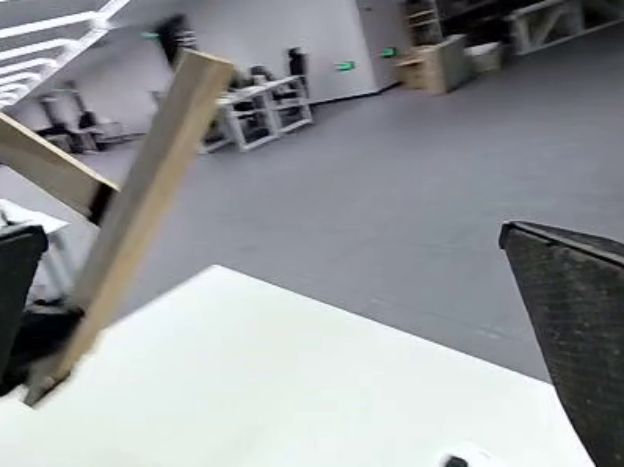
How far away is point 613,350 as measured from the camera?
0.235ft

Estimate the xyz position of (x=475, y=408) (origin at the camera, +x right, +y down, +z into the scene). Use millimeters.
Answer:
(154, 165, 481)

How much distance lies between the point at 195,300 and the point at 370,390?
40.7 cm

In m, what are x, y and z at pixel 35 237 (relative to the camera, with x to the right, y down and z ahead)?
(-0.053, 0.001, 0.087)

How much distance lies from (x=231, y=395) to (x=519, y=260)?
54.1 centimetres

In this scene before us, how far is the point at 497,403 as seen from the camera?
481 mm

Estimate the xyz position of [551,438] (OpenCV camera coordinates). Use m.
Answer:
(0.200, 0.172, 0.435)

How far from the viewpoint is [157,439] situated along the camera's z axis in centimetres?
54.7

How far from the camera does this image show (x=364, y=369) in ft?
1.865

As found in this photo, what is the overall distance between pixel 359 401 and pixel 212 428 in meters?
0.169

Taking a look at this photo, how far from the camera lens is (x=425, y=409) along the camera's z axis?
49.3 cm

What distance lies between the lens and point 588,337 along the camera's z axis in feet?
0.253

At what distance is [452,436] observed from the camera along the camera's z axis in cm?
46.0

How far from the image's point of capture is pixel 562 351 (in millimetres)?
85

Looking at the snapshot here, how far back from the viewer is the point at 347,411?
51.6 centimetres
